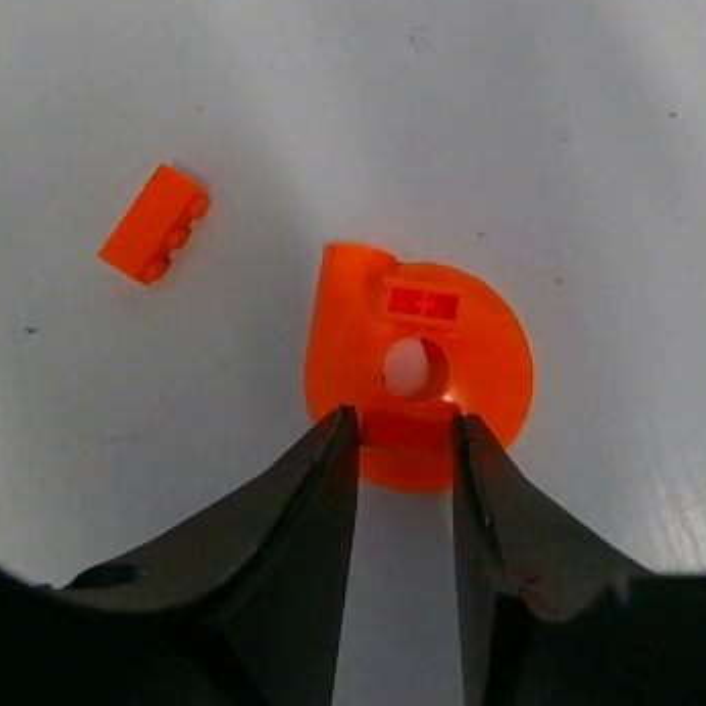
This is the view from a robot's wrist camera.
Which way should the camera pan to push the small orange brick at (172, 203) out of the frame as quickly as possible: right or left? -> Right.
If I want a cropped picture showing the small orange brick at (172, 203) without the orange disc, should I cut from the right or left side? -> Right.
